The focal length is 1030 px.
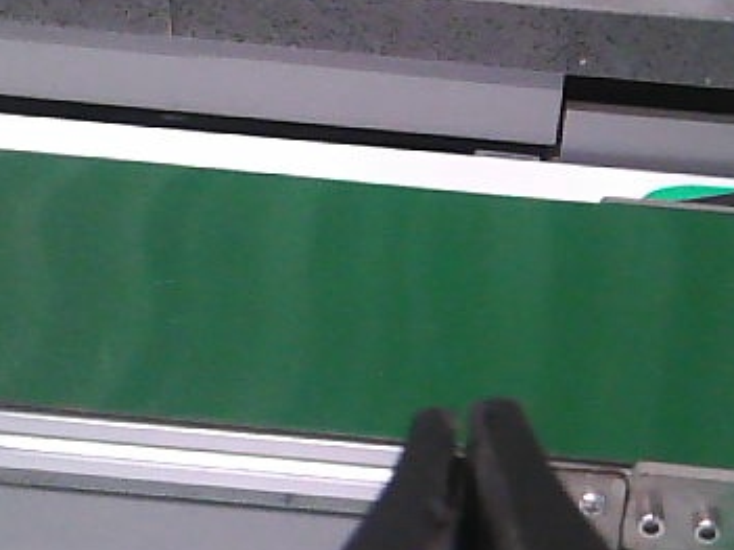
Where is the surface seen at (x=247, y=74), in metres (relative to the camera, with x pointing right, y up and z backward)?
(-0.069, 0.116, -0.598)

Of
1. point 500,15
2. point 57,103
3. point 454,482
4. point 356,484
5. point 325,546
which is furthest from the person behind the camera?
point 57,103

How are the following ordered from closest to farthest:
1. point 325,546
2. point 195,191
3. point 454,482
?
point 454,482
point 325,546
point 195,191

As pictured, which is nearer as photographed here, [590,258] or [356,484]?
[356,484]

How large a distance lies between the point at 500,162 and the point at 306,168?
0.11 meters

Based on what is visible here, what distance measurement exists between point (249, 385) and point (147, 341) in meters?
0.04

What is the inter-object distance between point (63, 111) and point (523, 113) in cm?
27.4

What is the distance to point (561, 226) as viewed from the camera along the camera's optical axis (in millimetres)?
383

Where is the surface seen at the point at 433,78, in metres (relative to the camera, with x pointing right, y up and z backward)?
(0.038, 0.113, -0.584)

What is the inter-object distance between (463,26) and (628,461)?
0.34 metres

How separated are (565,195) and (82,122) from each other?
0.29 m

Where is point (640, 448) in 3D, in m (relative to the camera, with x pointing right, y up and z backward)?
(0.075, -0.047, -0.279)

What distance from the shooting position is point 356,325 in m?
0.33

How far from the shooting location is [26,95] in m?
0.62

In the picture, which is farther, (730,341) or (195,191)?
(195,191)

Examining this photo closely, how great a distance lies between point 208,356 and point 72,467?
4.7cm

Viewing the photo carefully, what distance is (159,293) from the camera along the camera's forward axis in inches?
13.41

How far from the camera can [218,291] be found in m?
0.34

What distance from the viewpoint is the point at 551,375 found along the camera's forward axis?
0.31 m

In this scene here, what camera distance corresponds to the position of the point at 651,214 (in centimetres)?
39.2

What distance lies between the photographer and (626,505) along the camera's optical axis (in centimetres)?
27.5

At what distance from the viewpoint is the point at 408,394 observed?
0.981ft
